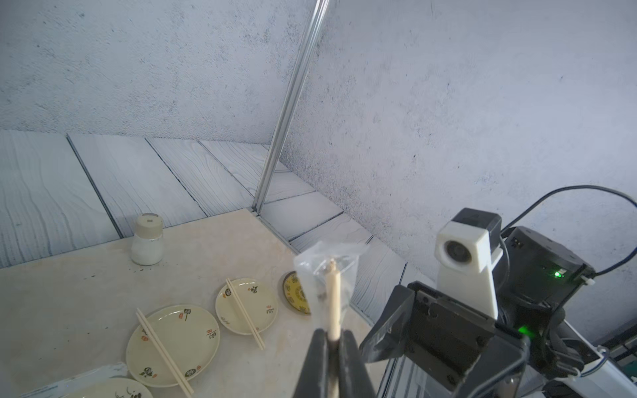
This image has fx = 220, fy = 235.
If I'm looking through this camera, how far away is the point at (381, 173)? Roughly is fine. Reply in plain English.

From where the picture was taken, the point at (381, 173) is about 0.67 m away.

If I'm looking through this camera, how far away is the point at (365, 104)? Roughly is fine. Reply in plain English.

From where the picture was taken, the point at (365, 104) is about 0.65 m away.

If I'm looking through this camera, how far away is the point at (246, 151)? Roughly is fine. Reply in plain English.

From where the picture was taken, the point at (246, 151) is about 0.75 m away.

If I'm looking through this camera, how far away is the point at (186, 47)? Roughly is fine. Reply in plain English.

From where the picture was taken, the point at (186, 47) is about 0.46 m away.

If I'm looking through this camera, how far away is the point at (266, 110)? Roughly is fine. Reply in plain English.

From where the picture was taken, the point at (266, 110) is about 0.73 m away.

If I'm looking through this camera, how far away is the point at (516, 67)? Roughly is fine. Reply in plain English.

From where the picture was taken, the point at (516, 67) is about 0.48 m away.

